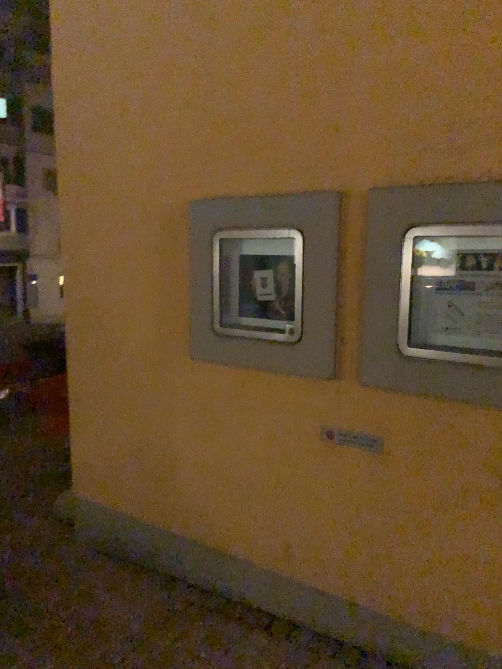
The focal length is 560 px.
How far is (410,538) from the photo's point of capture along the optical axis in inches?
80.2

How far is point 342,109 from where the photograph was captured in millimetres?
2008

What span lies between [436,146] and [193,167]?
3.42ft

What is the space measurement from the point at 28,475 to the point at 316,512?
3.12 metres

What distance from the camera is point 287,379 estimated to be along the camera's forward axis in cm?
226

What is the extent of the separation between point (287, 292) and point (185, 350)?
58 cm

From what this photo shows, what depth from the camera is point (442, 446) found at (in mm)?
1932

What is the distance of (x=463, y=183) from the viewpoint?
70.2 inches

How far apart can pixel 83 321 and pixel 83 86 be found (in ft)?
3.85

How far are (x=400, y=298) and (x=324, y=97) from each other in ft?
2.57

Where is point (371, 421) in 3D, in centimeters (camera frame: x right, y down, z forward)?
(45, 35, 208)

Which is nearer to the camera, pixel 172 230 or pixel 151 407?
pixel 172 230

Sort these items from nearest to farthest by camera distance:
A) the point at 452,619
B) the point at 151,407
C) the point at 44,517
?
the point at 452,619 → the point at 151,407 → the point at 44,517

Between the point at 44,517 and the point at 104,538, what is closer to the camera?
the point at 104,538

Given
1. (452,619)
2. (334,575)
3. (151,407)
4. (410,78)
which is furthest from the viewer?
(151,407)

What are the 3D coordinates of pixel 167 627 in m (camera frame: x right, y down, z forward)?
(-0.35, 1.28, 2.40)

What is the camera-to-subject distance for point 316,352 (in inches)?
83.8

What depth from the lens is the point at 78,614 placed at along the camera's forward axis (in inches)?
99.2

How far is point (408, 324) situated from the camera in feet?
6.53

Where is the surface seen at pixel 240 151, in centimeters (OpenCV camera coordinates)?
(-4, -71, 228)

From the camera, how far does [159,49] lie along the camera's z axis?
2.46m

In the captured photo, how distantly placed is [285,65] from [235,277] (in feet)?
2.78
